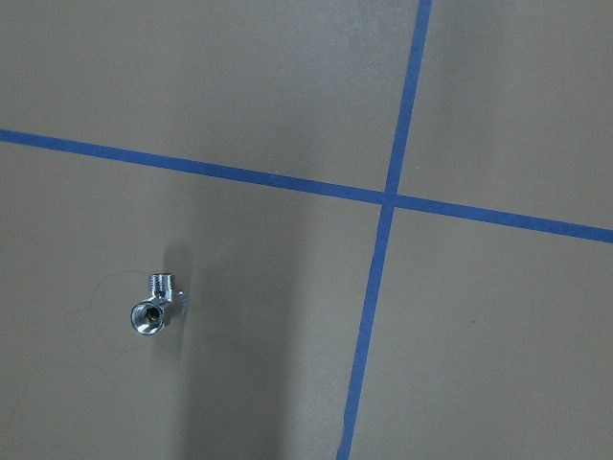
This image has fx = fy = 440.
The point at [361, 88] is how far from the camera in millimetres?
351
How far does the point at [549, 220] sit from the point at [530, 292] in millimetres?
58
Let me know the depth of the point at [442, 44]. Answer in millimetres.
346
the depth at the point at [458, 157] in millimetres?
347
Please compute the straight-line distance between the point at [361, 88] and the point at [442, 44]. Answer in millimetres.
71
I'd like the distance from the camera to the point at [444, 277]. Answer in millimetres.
351
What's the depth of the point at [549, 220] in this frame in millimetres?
343
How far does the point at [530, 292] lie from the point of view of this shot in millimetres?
346
